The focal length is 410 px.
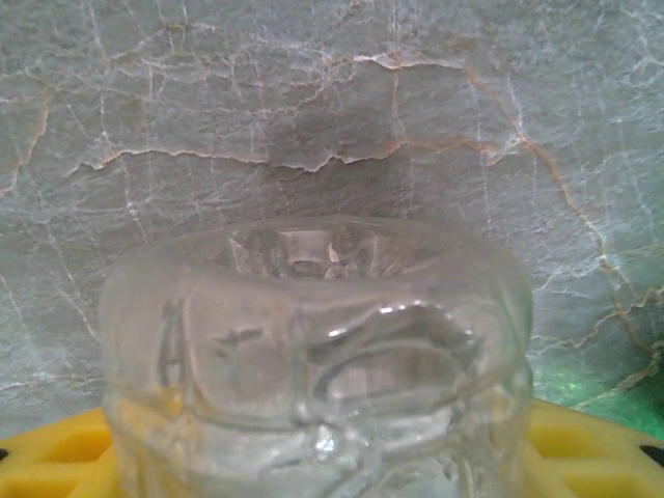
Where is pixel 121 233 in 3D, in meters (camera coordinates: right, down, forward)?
(-0.048, -0.004, 0.095)

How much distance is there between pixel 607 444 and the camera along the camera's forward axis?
0.06 m

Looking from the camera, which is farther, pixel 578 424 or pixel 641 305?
pixel 641 305

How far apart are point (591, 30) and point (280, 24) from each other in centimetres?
6.7

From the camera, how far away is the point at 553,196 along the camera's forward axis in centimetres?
9.4

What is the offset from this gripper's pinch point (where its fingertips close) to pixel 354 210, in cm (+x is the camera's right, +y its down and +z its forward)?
(0.5, -4.4, 0.1)

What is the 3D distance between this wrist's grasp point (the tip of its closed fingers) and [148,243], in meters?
0.06

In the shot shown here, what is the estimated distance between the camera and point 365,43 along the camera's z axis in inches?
3.44

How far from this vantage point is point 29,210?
0.09 meters

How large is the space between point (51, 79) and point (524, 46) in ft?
0.34

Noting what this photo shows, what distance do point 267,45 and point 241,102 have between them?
13 millimetres

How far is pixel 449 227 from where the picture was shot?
9.6cm

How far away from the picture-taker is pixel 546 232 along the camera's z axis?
96mm

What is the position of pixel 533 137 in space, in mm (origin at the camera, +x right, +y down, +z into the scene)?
(47, -25, 91)

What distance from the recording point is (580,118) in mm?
90

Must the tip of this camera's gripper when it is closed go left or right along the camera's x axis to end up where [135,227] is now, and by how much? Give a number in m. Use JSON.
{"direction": "left", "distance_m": 0.046}

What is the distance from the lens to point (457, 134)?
0.09 metres

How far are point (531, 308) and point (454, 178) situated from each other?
0.125 feet

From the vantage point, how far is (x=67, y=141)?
9.1 centimetres

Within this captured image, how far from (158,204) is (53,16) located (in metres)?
0.04

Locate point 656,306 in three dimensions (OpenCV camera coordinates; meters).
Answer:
(0.081, 0.014, 0.099)

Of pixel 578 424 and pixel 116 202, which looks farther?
pixel 116 202

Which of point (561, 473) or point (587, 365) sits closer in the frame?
point (561, 473)

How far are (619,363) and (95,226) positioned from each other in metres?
0.13
